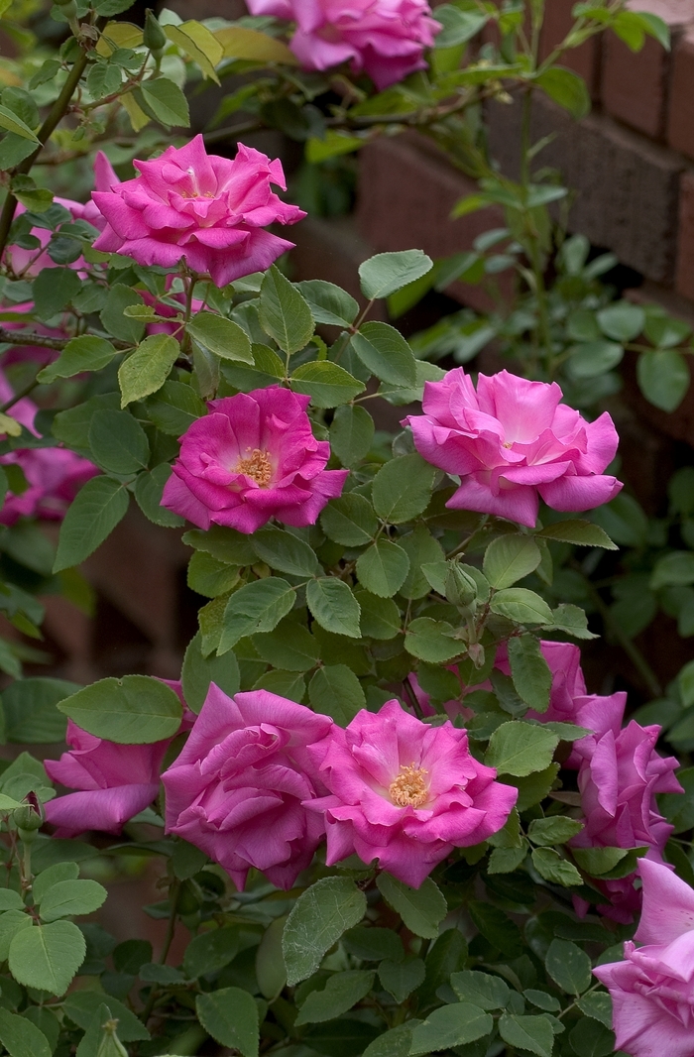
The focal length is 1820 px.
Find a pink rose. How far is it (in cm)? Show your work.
Pixel: (514, 445)
Edge pixels: (409, 415), (622, 485)
Span in the image = sqrt((622 - 409)^2 + (485 - 415)^2) = 224 px
True span: about 8.6 cm
Distance from the camera = focal length * true span / span in the image = 1820 * 8.6 / 224 = 69.9 cm
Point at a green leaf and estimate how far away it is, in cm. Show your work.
Pixel: (126, 709)
Edge pixels: (58, 705), (181, 714)
Span in the image = sqrt((181 - 58)^2 + (714 - 705)^2) = 123 px
True span: about 4.9 cm
Distance from the camera = focal length * true span / span in the image = 1820 * 4.9 / 123 = 72.5 cm
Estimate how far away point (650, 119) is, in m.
1.069
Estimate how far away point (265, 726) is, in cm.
66.8
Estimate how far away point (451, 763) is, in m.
0.662
